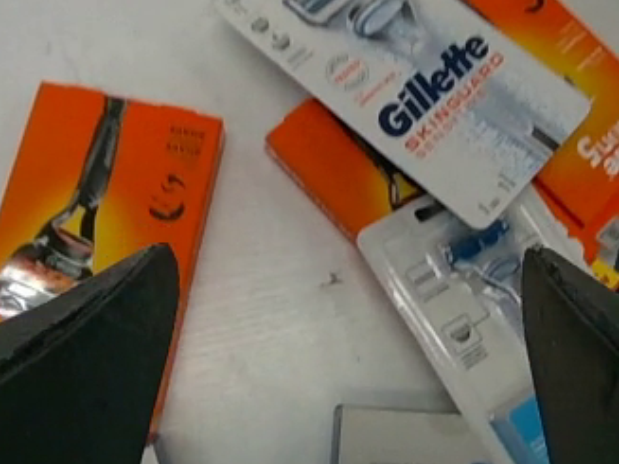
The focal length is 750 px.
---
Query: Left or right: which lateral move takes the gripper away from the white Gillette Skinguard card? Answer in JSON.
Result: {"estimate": "left"}
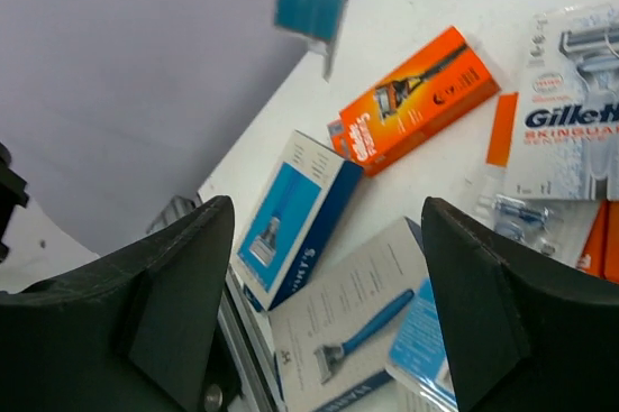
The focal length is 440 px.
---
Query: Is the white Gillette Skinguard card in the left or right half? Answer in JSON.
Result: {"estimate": "right"}
